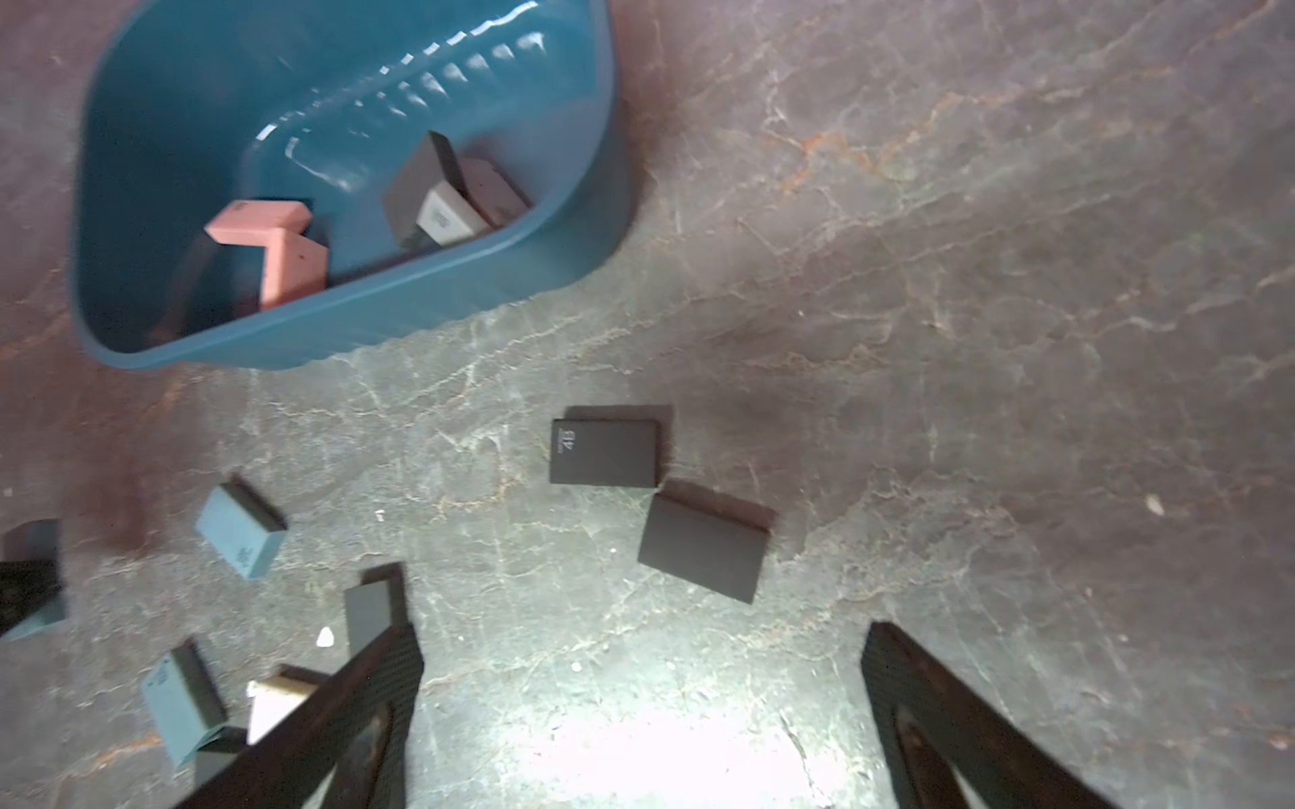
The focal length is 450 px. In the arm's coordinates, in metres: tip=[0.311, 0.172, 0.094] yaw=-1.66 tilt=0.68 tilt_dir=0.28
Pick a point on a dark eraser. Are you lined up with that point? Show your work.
Dark eraser: pixel (699, 546)
Going straight down, the gripper lands at: (699, 580)
Offset right in the image ≈ 0.000 m
Offset up in the image ≈ 0.012 m
Image right, in the arm's axes = (cos(yaw), sin(yaw)) = (cos(-1.66), sin(-1.66)) = (-0.089, -0.996)
Image up, in the arm's axes = (-sin(yaw), cos(yaw)) = (0.996, -0.089)
Move = offset right × image right + offset up × image up = 0.000 × (-0.089, -0.996) + 0.012 × (0.996, -0.089) = (0.012, -0.001) m
Goal = tip + move = (0.311, 0.172) + (0.012, -0.001) = (0.323, 0.171) m
Length of the move = √(0.012² + (-0.001)²) = 0.012 m
Lined up (within 0.02 m)? 0.012 < 0.02, so yes
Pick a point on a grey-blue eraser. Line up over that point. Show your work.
Grey-blue eraser: pixel (240, 529)
Going straight down, the gripper lands at: (699, 580)
Offset right in the image ≈ -0.225 m
Offset up in the image ≈ 0.009 m
Image right, in the arm's axes = (cos(yaw), sin(yaw)) = (cos(-1.66), sin(-1.66)) = (-0.089, -0.996)
Image up, in the arm's axes = (-sin(yaw), cos(yaw)) = (0.996, -0.089)
Move = offset right × image right + offset up × image up = -0.225 × (-0.089, -0.996) + 0.009 × (0.996, -0.089) = (0.029, 0.223) m
Goal = tip + move = (0.311, 0.172) + (0.029, 0.223) = (0.340, 0.395) m
Length of the move = √(0.029² + 0.223²) = 0.225 m
Lined up before the move (within 0.02 m)? 0.225 ≥ 0.02, so no
